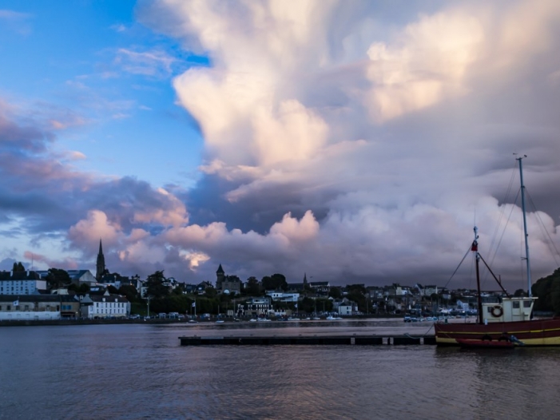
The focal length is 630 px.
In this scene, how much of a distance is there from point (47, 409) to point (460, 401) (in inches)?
840

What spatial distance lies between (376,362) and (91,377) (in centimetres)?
2209

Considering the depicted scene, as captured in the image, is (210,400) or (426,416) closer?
(426,416)

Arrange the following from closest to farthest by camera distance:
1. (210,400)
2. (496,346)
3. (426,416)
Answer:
(426,416)
(210,400)
(496,346)

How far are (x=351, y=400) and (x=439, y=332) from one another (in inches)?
1206

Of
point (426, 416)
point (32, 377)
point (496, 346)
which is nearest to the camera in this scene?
point (426, 416)

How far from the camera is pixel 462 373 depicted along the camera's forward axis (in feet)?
139

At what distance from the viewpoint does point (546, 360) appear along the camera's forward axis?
4738 cm

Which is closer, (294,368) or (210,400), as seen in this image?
(210,400)

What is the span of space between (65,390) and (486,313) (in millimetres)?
38524

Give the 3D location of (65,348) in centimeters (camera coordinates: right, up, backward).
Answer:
(-2640, -1710, -7754)

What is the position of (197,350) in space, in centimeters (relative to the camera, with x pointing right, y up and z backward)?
(-882, -1511, -6741)

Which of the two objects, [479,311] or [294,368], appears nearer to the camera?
[294,368]

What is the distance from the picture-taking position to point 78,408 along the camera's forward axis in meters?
32.7

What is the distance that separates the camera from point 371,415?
28997 millimetres

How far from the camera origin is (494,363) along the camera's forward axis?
4724 centimetres

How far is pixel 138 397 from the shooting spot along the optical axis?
118 ft

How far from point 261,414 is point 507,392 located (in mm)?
13886

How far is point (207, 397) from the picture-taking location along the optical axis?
35423 millimetres

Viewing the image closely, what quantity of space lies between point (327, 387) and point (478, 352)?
23.3m

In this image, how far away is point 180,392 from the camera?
37417 millimetres

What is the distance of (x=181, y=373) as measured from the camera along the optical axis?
47.4 metres

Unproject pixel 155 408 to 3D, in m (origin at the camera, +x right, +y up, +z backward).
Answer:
(-6.38, -10.16, -32.20)
